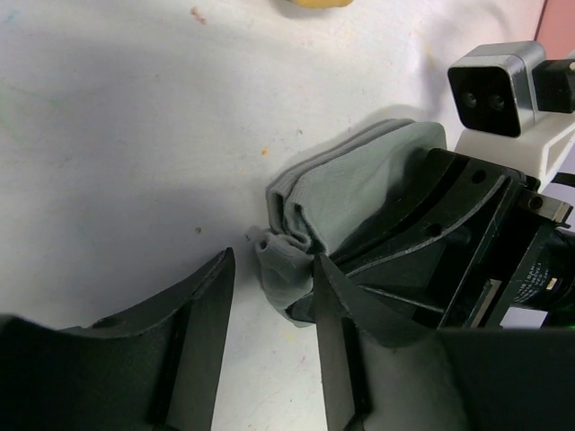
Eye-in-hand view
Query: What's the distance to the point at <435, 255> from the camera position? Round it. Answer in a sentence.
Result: It's 7 inches away.
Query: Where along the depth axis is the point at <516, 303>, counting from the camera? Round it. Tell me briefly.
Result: Roughly 8 inches from the viewpoint.
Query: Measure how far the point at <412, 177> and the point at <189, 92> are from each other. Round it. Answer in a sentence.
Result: The distance is about 6 inches.
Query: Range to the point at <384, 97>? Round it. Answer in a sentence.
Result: It's roughly 8 inches from the lens.
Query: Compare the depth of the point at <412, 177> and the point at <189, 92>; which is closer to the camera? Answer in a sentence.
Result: The point at <189, 92> is closer.
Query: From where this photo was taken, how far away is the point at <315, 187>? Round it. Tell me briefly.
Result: 6 inches from the camera.
